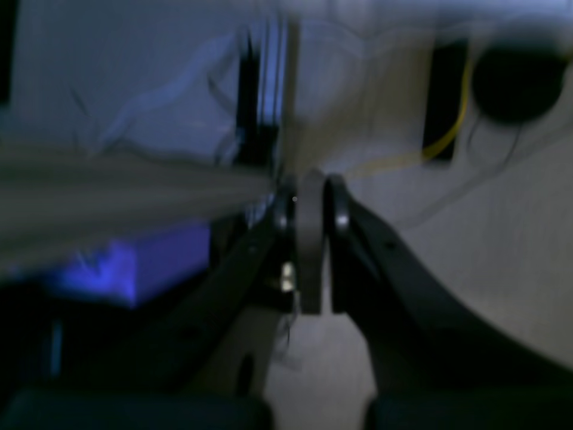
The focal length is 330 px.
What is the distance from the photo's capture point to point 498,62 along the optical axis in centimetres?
78.1

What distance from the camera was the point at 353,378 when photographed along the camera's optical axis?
910 mm

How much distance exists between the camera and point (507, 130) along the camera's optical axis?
0.798 m

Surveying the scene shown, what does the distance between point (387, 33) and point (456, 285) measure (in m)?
0.688

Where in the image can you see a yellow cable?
(446, 139)

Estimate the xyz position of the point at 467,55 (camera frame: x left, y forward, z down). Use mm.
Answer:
(-461, 788, -409)

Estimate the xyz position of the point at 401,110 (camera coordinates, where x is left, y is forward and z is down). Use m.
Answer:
(-0.302, 0.825, -0.272)

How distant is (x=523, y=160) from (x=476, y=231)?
0.222m

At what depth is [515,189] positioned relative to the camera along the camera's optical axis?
81.0cm

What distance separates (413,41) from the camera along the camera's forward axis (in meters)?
0.799

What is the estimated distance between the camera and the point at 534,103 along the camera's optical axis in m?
0.783

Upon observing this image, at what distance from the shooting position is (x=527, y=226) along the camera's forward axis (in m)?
0.815

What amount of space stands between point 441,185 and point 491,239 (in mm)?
202

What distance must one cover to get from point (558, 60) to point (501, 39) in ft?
0.527

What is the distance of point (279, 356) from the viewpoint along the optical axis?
0.927 meters
